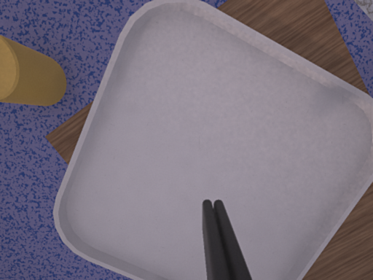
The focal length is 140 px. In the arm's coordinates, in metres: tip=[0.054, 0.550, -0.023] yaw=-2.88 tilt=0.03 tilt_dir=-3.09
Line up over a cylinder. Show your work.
Cylinder: pixel (29, 76)
Where the gripper would land: (202, 176)
Error right in the image ≈ -0.129 m
Error up in the image ≈ 0.089 m
Image right, in the arm's axes = (cos(yaw), sin(yaw)) = (cos(-2.88), sin(-2.88)) = (-0.966, -0.259)
Image up, in the arm's axes = (-sin(yaw), cos(yaw)) = (0.259, -0.966)
Move = error right * image right + error up * image up = -0.129 * (-0.966, -0.259) + 0.089 * (0.259, -0.966) = (0.148, -0.053) m
New position = tip + move = (0.054, 0.550) + (0.148, -0.053) = (0.202, 0.497) m
Length of the move = sqrt(0.148^2 + (-0.053)^2) = 0.157 m
Lined up already (within 0.02 m)? 0.157 >= 0.02, so no
